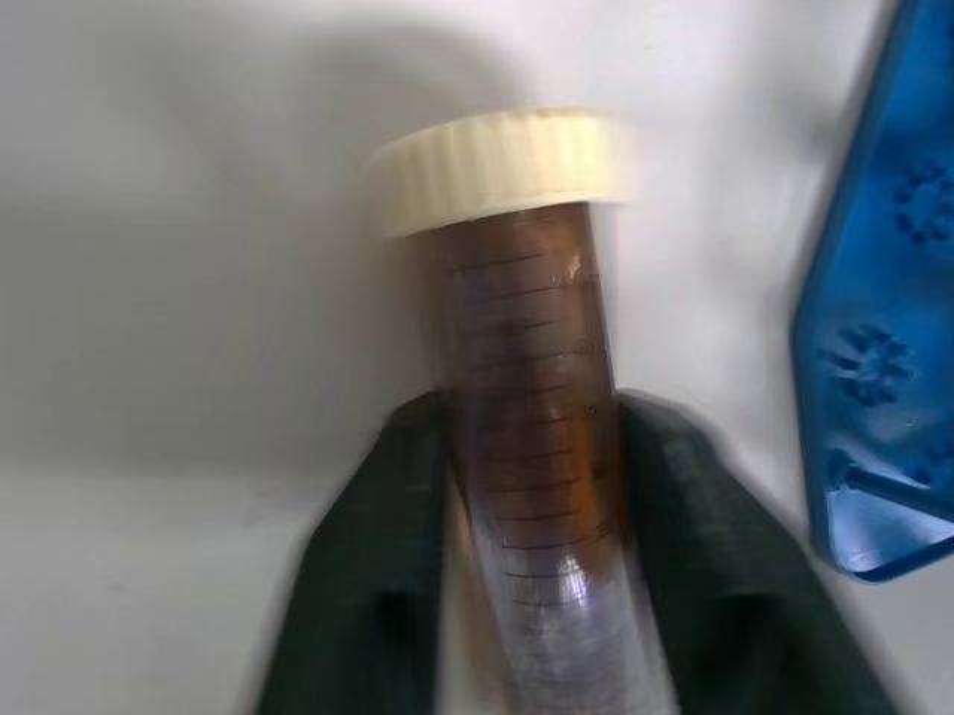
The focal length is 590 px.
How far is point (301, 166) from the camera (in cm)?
9.1
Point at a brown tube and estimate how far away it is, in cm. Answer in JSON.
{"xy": [529, 490], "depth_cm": 8.4}
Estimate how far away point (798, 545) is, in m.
0.063
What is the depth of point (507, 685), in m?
0.097
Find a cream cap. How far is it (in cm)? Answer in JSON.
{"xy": [500, 167], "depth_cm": 7.4}
